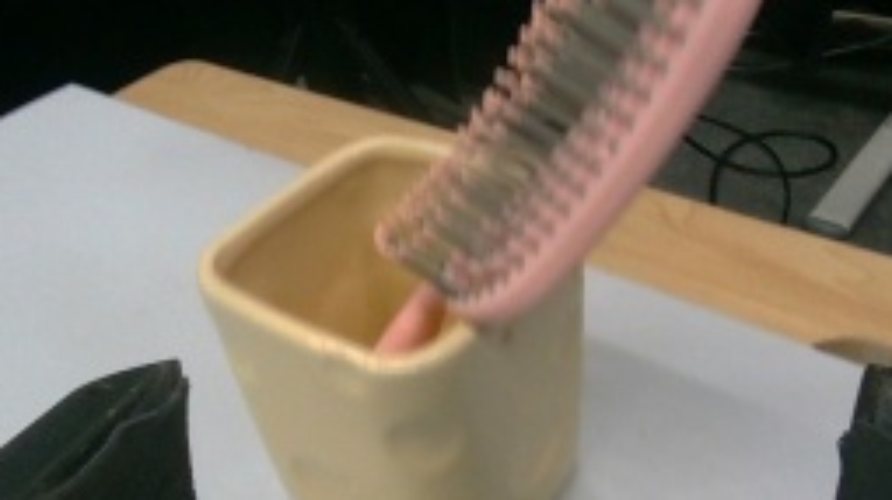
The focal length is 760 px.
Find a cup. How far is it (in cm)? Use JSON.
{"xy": [418, 438], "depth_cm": 17.5}
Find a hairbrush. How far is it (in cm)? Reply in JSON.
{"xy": [599, 89], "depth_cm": 12.4}
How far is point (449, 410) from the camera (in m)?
0.17
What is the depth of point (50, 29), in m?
1.16
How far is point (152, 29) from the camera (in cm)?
129.0
